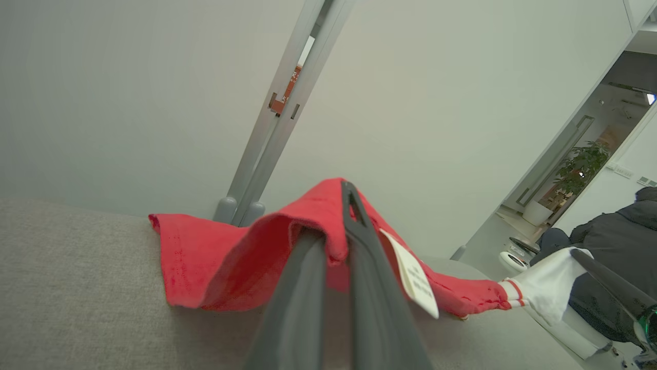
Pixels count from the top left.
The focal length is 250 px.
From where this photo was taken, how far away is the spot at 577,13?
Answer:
26.5 inches
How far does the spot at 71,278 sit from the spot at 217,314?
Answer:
4.3 inches
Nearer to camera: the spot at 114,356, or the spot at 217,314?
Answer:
the spot at 114,356
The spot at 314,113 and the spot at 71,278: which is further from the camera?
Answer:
the spot at 314,113
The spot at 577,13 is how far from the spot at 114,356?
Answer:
45.6 inches
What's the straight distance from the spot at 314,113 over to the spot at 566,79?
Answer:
34.0 inches
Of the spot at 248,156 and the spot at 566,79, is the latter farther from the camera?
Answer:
yes
